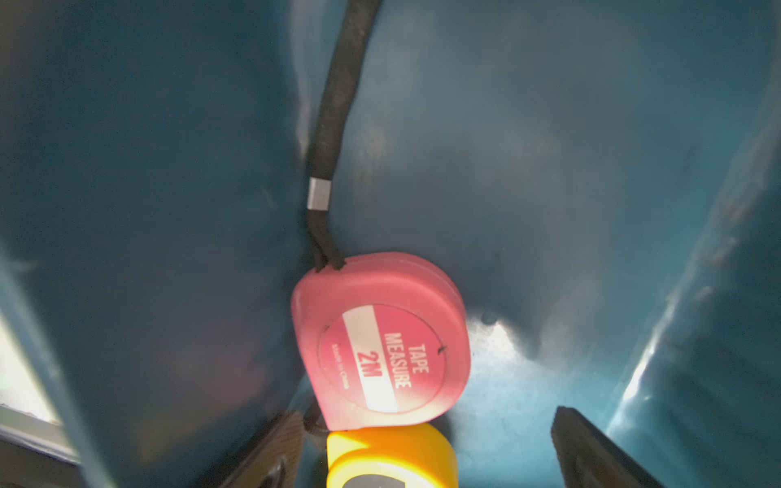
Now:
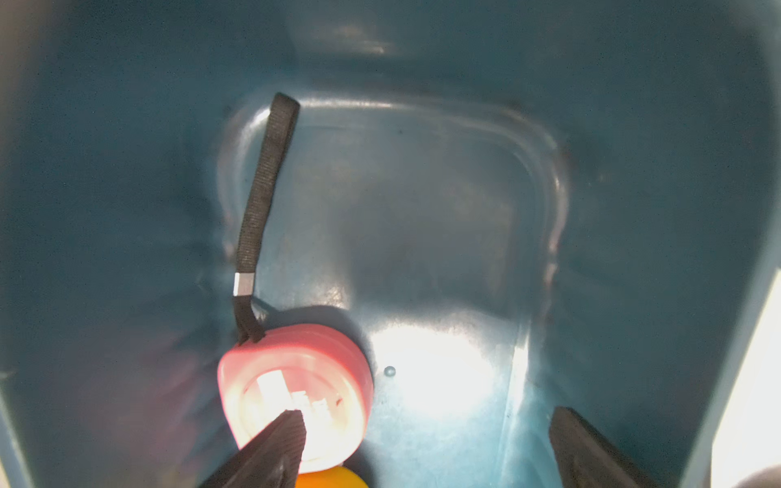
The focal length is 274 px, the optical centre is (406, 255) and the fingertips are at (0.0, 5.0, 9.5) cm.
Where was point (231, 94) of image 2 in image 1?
out of view
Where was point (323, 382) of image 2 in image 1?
[424, 325]
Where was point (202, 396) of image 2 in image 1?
[272, 332]
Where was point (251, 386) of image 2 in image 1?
[334, 323]
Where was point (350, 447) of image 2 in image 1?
[445, 402]
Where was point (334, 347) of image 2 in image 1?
[436, 283]
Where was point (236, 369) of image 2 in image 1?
[315, 301]
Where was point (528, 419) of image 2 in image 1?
[654, 388]
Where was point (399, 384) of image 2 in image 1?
[498, 334]
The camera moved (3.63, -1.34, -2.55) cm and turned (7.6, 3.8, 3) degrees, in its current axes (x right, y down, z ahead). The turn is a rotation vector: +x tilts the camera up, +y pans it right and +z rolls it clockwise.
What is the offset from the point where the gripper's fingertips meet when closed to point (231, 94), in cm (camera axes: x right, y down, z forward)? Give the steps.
Match in image 1: out of view, so can't triangulate
Depth ~ 10.3 cm
Right of the camera ~ -6.7 cm
Down from the camera ~ -5.7 cm
Offset = (right, down, depth) - fingertips = (-6.7, -5.7, 10.3) - (0.0, 5.0, 9.5) = (-6.7, -10.7, 0.8) cm
If I closed now, would that point be between the fingertips? no
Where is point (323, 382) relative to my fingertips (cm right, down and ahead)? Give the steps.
Match in image 1: (424, 325)
Lens distortion: small
Corrected for the turn = (424, 325) rotated by (-7.6, -3.8, -3) degrees = (411, 364)
Disparity in x = 411 - 323 = 88 px
Pixels from centre = 411 - 406 = 5 px
Depth = (focal length * move right - pixels from centre * move ahead) / disparity = (274 * 3.63 - 5 * (-2.55)) / 88 = (994.62 - (-12.75)) / 88 = 1007.37 / 88 = 11.4 cm
Right of the camera ~ -3.5 cm
Down from the camera ~ 5.0 cm
Offset = (right, down, depth) - fingertips = (-3.5, 5.0, 11.4) - (0.0, 5.0, 9.5) = (-3.5, 0.0, 1.9) cm
If I closed now, would that point be between the fingertips? no
